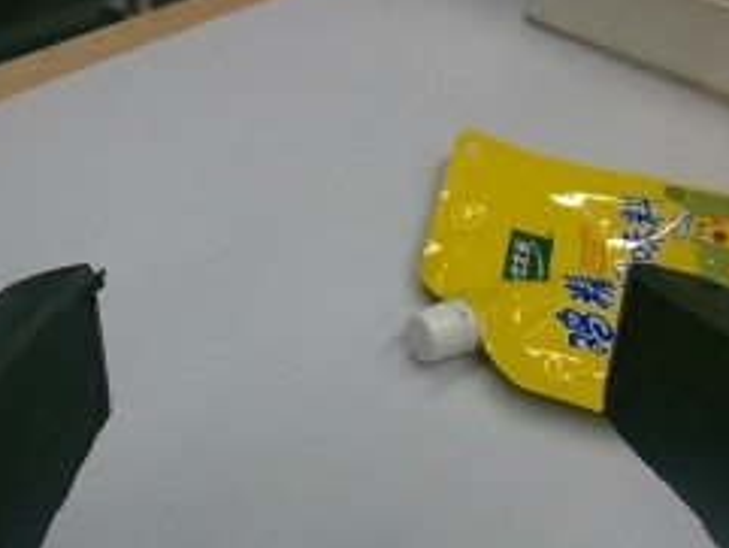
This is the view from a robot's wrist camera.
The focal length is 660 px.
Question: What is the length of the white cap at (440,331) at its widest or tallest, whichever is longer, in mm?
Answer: 27mm

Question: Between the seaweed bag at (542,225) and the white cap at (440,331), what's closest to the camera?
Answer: The white cap

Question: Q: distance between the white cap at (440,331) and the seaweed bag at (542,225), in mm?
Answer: 94mm

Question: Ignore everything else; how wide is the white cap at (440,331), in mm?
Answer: 18mm

